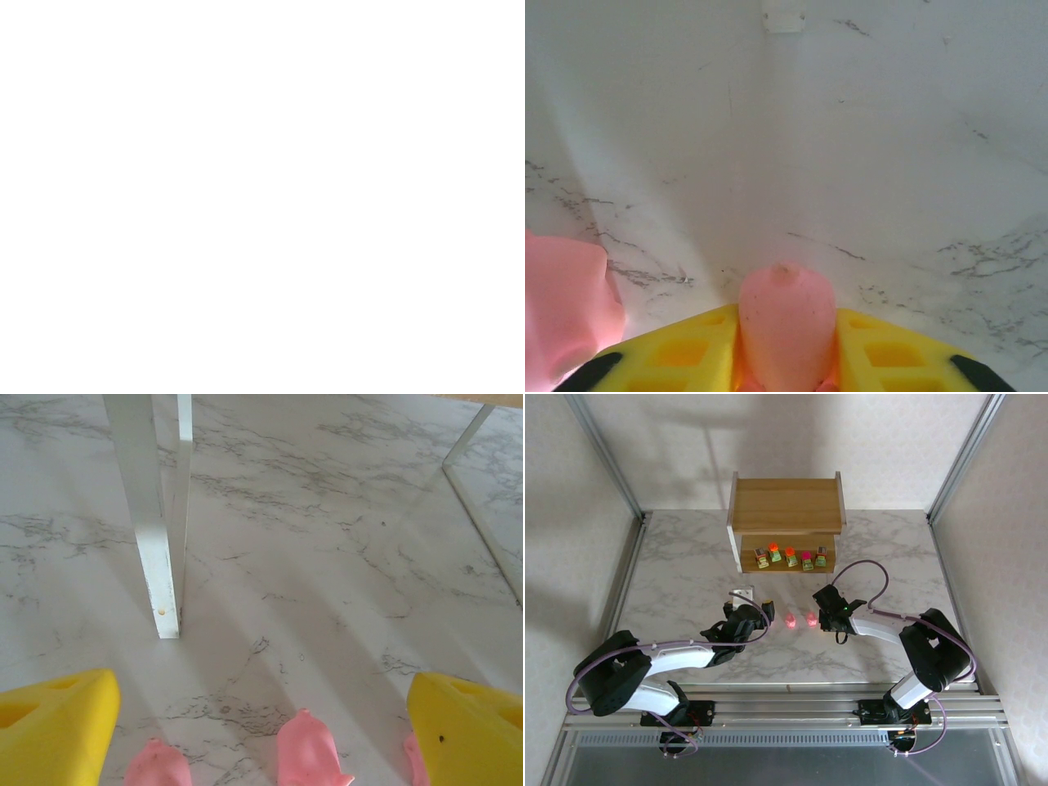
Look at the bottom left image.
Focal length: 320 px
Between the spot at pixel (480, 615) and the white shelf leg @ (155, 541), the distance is 25.0 cm.
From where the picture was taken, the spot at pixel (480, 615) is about 24.8 cm away.
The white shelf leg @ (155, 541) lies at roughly 12.4 cm from the camera.
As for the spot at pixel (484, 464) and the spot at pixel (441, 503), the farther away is the spot at pixel (484, 464).
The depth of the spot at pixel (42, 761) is 6.5 cm.
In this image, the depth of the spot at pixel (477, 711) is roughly 6.8 cm.
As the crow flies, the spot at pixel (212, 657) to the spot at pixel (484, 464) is 39.3 cm.
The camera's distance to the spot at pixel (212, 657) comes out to 19.4 cm.
